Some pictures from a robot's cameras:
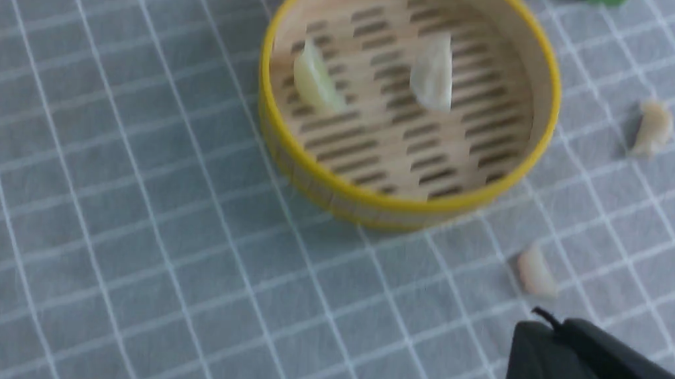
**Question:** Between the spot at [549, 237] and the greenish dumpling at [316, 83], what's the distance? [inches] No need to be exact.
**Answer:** It's about 9 inches.

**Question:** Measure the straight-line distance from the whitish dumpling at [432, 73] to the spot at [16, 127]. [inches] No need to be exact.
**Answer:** It comes to 13 inches.

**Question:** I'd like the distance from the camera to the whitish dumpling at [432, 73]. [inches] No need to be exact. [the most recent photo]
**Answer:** Estimated at 18 inches.

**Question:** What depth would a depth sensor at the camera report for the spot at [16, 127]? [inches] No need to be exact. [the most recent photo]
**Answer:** About 18 inches from the camera.

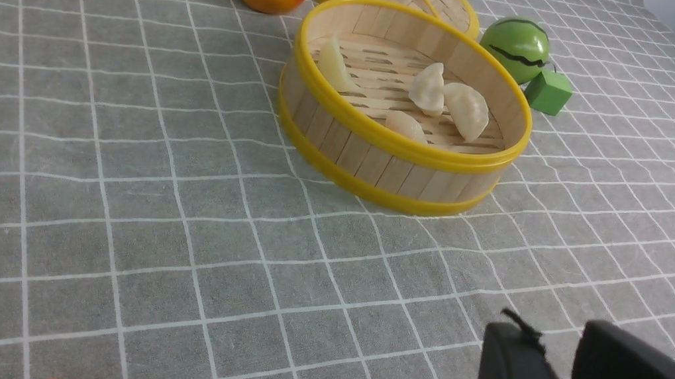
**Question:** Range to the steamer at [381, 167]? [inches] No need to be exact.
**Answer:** Around 18 inches.

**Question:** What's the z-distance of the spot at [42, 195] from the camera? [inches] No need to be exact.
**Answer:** It's about 15 inches away.

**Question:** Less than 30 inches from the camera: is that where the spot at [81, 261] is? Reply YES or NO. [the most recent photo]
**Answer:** YES

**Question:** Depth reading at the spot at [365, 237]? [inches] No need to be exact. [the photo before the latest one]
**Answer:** Maybe 18 inches.

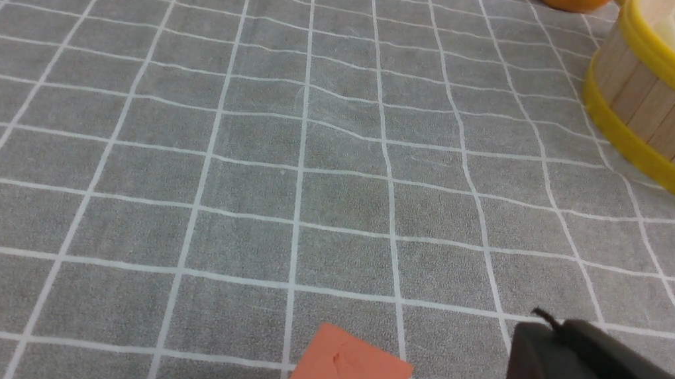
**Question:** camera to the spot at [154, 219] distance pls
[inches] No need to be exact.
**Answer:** Depth: 10 inches.

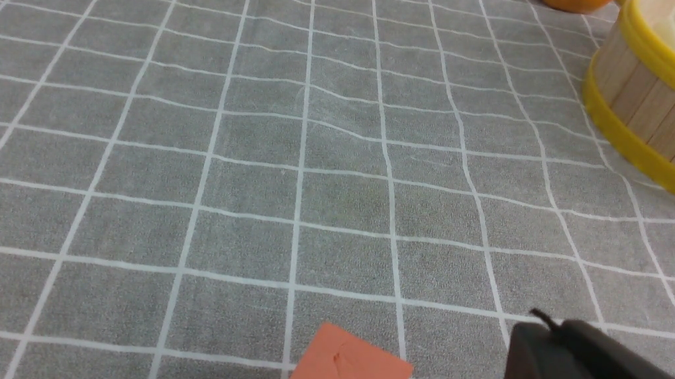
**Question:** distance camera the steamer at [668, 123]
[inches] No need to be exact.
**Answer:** Maybe 14 inches.

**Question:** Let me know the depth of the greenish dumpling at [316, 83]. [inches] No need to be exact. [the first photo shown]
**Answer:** I'd say 18 inches.

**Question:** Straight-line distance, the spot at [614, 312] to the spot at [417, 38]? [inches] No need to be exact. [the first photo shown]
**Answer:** My estimate is 11 inches.

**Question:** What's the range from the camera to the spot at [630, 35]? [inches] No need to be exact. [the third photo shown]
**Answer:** 16 inches.

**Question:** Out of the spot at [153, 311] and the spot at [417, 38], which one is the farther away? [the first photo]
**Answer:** I think the spot at [417, 38].

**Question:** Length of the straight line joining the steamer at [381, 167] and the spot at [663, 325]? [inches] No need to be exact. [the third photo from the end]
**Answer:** About 12 inches apart.

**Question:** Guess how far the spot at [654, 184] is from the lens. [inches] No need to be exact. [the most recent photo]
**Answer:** It's 15 inches away.

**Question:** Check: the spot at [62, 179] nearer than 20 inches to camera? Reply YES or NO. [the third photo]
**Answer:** YES

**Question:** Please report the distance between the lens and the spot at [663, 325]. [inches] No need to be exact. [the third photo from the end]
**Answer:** Maybe 21 inches.

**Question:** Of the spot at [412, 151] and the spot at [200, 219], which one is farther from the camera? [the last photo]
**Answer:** The spot at [412, 151], by depth.

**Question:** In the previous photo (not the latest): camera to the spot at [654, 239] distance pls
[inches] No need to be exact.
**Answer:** Roughly 13 inches from the viewpoint.

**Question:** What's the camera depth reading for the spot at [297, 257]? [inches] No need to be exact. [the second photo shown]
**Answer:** Looks like 17 inches.

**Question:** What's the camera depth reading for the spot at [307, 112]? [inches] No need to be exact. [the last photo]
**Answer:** Depth: 14 inches.

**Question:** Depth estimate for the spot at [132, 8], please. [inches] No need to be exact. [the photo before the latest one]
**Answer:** The depth is 16 inches.

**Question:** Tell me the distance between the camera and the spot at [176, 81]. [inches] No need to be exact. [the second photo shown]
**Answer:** The camera is 20 inches from the spot at [176, 81].

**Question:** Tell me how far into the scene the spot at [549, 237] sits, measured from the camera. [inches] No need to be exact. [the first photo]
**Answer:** I'd estimate 19 inches.

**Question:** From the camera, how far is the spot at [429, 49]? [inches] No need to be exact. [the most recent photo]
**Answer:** I'd estimate 18 inches.

